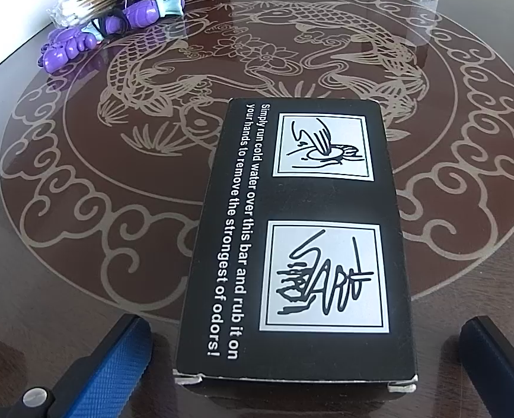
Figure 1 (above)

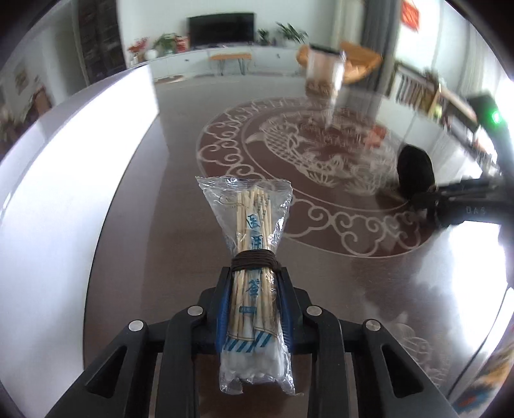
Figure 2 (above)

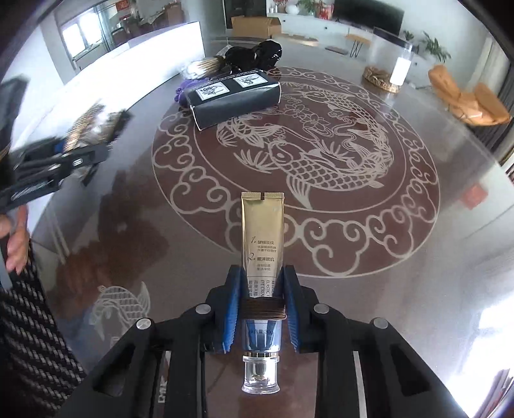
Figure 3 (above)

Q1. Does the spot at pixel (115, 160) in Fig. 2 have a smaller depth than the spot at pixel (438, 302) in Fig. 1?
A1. no

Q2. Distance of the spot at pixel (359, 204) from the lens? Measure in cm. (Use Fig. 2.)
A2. 18.3 cm

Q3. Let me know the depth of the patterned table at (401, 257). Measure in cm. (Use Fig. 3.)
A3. 12.7 cm

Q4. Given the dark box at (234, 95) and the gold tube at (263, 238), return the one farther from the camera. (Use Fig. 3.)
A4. the dark box

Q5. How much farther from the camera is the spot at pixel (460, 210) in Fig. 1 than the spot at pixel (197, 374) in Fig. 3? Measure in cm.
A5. 8.5 cm

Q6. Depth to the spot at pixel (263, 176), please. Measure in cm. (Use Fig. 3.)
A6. 16.1 cm

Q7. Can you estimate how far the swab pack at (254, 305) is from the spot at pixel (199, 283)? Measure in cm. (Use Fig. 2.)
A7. 5.5 cm

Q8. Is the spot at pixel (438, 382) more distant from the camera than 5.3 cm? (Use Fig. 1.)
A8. yes

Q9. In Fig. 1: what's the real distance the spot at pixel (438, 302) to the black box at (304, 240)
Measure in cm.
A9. 5.6 cm

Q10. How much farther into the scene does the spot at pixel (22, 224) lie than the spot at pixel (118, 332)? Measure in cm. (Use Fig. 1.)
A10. 5.5 cm

